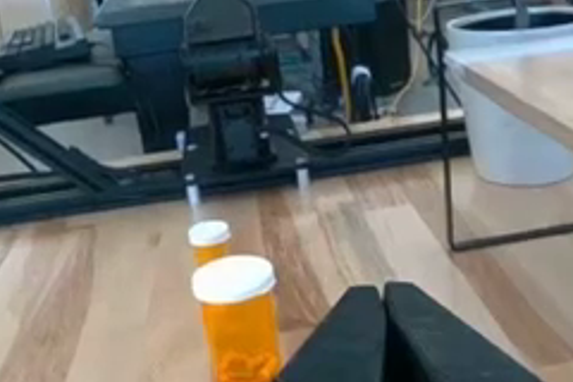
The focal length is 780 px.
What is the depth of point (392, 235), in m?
0.620
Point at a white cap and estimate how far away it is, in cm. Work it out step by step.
Position in the image: (237, 278)
Edges: (192, 280), (273, 280)
Apparent size = 273 − 192 = 81 px
True size ≈ 4.7 cm
Depth = focal length × true size / apparent size = 780 × 4.7 / 81 = 45.3 cm
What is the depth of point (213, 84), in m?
0.738
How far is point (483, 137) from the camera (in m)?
0.689
